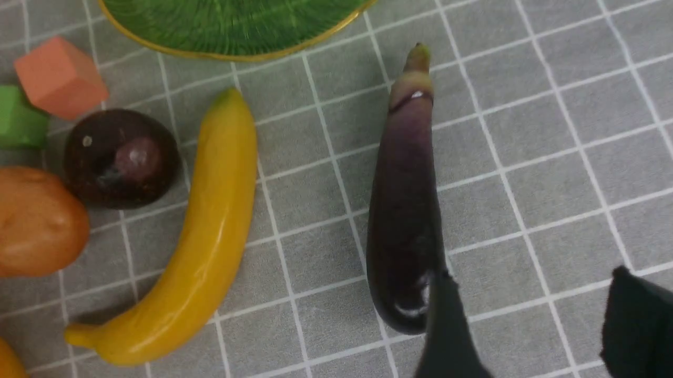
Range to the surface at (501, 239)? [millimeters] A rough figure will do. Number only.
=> 281
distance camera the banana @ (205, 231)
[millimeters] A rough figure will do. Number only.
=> 269
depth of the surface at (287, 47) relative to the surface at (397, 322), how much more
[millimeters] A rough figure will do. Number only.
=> 59
